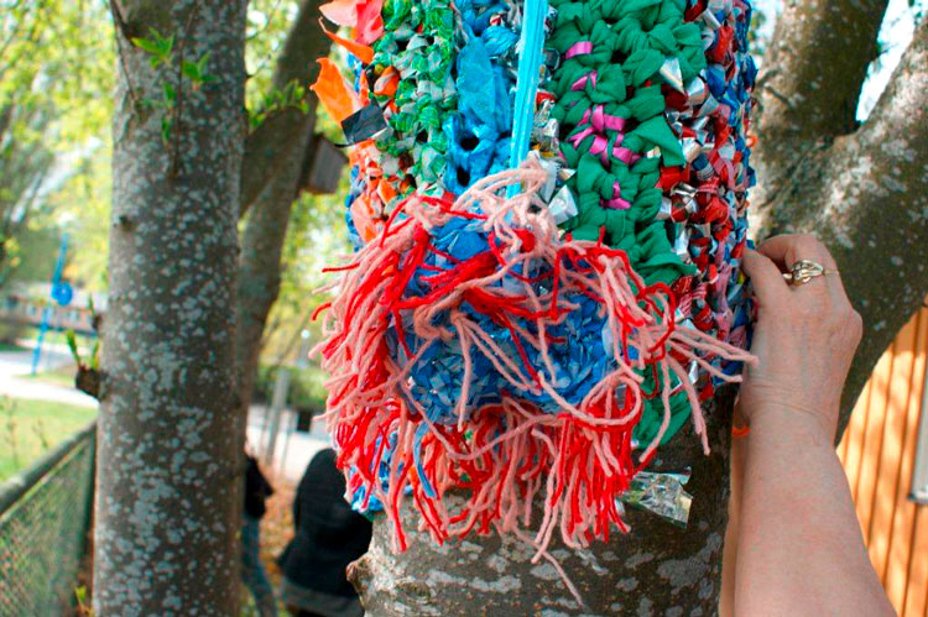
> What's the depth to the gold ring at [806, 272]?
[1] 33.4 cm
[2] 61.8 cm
2
